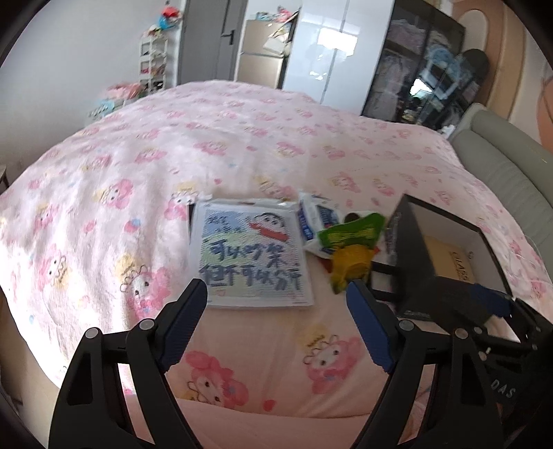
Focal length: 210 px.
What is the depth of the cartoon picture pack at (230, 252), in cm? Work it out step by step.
Real span ≈ 16.9 cm
Opposite edges: (189, 252), (304, 252)
Apparent span = 304 - 189 = 115 px
Depth = focal length * real span / apparent span = 210 * 16.9 / 115 = 30.9 cm
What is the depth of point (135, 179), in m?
0.37
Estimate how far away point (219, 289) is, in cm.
25.3
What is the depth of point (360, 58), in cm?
133.6
